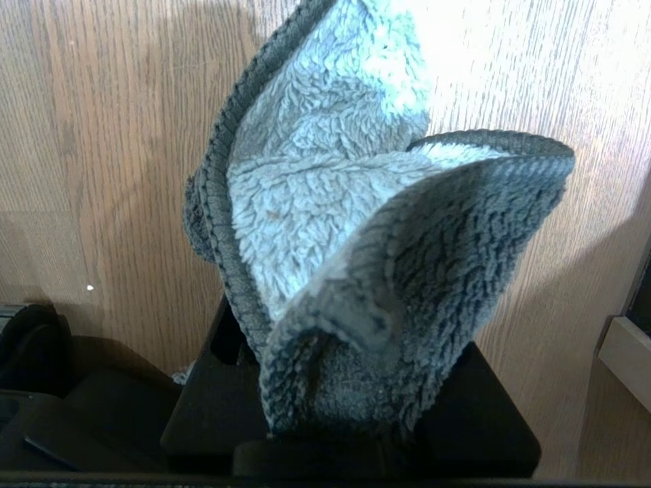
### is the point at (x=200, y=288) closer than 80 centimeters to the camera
yes

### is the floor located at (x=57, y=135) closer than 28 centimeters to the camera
no

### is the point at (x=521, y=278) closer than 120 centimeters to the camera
yes

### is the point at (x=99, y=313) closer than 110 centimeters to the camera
yes

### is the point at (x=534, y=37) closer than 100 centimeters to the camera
yes

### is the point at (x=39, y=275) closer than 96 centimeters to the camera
yes

